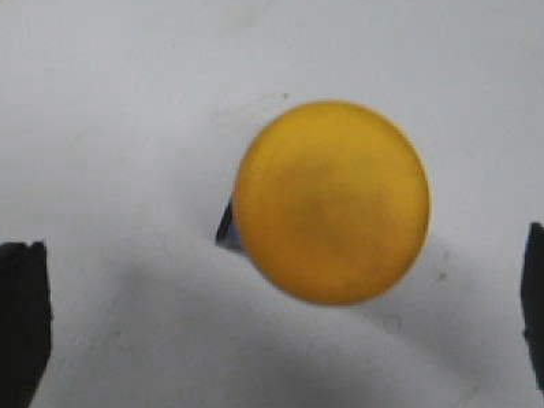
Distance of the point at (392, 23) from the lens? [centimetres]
21.2 cm.
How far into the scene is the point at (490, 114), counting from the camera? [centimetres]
21.1 cm.
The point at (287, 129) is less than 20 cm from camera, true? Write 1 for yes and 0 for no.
1
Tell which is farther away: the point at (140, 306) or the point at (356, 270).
The point at (140, 306).
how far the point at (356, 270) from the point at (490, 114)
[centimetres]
10.7 cm.
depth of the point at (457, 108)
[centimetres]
21.1 cm.
